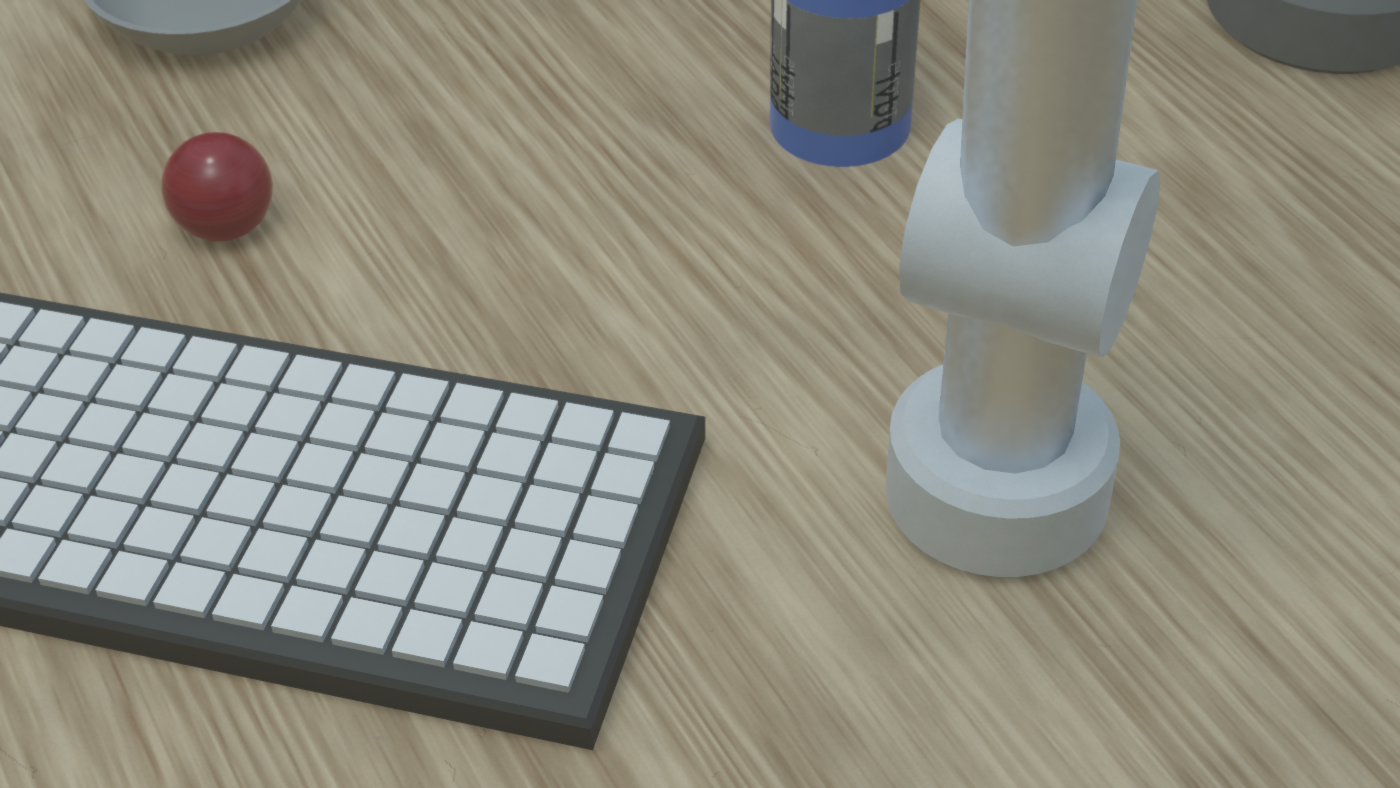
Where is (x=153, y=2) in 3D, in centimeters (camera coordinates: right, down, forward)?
(-23.0, -16.5, 86.8)

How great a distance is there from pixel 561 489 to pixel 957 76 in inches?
11.05

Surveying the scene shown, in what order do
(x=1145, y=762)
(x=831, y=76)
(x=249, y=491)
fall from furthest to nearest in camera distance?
(x=831, y=76) → (x=249, y=491) → (x=1145, y=762)

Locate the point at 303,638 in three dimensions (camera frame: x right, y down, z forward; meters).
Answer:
(-0.117, 0.072, 0.611)

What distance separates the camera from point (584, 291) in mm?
741

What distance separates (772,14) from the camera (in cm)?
76.8

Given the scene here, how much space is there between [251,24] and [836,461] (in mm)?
313

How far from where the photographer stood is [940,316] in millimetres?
729

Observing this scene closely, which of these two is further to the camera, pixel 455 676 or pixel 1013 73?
pixel 455 676

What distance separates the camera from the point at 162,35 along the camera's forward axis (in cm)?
81.3

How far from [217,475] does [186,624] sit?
0.058 metres

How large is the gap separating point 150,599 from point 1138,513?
310 millimetres

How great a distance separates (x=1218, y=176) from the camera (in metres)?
0.783

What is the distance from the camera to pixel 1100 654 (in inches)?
24.42

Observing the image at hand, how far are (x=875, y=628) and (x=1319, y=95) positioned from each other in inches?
13.03

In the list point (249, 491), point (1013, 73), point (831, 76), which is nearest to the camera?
point (1013, 73)

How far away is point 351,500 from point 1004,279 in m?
0.218

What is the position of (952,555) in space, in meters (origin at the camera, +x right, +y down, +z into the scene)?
(0.078, 0.050, 0.637)

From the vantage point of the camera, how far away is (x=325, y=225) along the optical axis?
76.9 centimetres

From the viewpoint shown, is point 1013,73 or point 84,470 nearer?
point 1013,73

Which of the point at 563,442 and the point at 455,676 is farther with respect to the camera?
the point at 563,442

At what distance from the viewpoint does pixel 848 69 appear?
0.758 meters

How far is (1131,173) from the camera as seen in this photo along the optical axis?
0.566m
